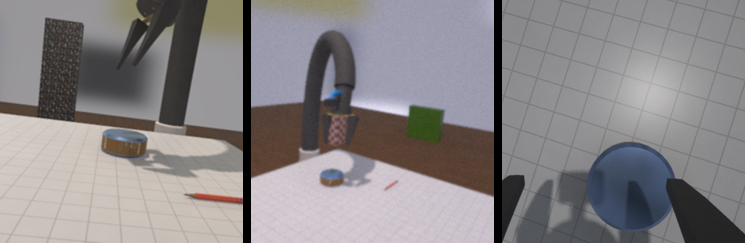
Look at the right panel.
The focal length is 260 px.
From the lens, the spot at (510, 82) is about 28.2 cm away.
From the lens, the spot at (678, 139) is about 28.2 cm away.
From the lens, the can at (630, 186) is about 24.4 cm away.
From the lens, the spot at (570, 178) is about 27.8 cm away.
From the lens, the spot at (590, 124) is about 28.1 cm away.
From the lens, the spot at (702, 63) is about 28.6 cm away.
